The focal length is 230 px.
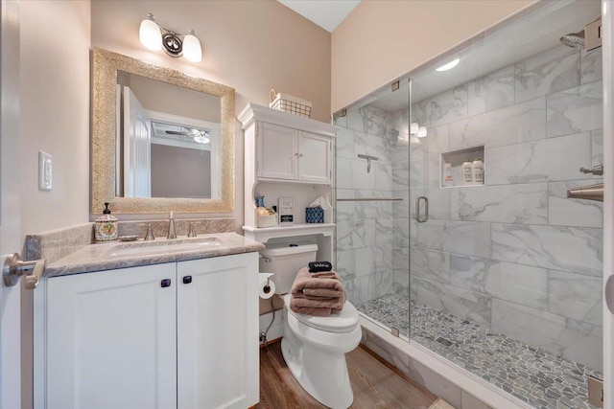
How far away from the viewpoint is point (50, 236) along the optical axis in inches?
31.0

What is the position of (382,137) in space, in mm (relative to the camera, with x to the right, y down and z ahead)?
(800, -713, 2410)

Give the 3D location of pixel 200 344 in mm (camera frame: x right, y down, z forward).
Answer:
(-476, 623, 1009)

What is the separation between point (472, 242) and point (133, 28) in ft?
9.82

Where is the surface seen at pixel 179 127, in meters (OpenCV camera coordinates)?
(-0.85, -0.51, 1.51)

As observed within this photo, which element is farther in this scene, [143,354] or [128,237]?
[128,237]

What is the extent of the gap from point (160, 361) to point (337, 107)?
7.26 feet

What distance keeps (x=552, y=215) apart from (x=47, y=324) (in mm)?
2809

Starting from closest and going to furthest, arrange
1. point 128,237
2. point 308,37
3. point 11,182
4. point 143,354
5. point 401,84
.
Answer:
point 11,182
point 143,354
point 128,237
point 401,84
point 308,37

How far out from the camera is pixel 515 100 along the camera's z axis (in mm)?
1819

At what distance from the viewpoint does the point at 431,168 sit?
2260 mm

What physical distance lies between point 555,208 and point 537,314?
31.8 inches

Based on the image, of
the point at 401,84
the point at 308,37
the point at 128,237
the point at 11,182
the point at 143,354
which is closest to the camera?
the point at 11,182

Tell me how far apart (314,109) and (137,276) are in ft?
6.15

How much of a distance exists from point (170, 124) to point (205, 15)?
0.83m

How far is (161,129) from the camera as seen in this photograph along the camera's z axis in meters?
1.45

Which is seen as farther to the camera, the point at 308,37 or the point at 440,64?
the point at 308,37

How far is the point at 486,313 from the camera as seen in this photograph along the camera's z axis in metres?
1.95

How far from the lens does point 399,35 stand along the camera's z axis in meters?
1.63

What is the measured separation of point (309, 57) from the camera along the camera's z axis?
2.12 meters

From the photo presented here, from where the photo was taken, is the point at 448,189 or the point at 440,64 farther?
the point at 448,189

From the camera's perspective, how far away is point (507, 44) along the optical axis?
1.46m

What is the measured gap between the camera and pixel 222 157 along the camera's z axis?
1.63m
